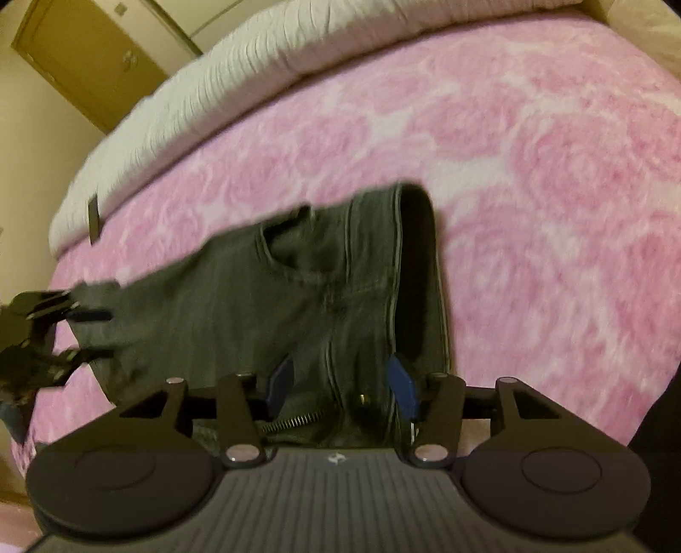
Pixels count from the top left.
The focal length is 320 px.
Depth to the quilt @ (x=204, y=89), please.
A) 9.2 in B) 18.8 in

B

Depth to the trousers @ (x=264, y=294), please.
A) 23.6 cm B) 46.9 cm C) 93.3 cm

A

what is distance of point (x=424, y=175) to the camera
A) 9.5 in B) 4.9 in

A

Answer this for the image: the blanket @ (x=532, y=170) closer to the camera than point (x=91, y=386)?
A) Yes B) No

A

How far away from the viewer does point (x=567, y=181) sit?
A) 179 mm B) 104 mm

A

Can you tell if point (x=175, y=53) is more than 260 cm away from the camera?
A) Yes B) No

B

